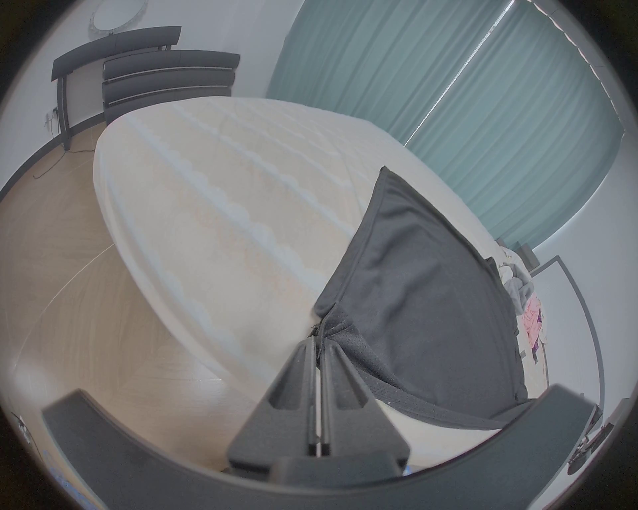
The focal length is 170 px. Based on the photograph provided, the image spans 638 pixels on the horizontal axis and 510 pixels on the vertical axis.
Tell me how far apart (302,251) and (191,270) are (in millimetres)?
84

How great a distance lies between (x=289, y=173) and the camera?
19.4cm

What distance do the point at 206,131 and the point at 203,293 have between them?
0.223 metres

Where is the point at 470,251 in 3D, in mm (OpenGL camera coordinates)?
(377, 10, -342)

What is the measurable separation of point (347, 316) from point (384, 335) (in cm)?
4.0

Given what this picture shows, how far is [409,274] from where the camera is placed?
188mm

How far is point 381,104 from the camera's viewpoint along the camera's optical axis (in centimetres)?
115.1

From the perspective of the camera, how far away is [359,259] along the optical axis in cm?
16.1

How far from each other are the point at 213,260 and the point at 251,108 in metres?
0.374

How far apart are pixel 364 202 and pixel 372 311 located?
0.511 ft

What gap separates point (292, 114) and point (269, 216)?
402 millimetres

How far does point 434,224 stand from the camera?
1.036 feet

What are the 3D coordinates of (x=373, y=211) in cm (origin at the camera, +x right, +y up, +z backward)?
(7.4, 5.9, -22.2)

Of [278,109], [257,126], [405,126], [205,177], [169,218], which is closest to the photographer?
[169,218]

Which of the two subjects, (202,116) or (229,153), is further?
(202,116)

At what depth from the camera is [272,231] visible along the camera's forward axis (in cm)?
13.9

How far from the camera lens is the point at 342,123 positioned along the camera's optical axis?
54.7 centimetres

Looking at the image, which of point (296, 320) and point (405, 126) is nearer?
point (296, 320)

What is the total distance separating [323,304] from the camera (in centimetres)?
12.3

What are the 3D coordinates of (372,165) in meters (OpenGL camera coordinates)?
(0.123, 0.204, -0.357)

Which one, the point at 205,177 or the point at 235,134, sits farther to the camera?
the point at 235,134

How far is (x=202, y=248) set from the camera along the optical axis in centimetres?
11.0

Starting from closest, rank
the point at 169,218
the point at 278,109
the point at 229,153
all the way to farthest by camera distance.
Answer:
the point at 169,218
the point at 229,153
the point at 278,109
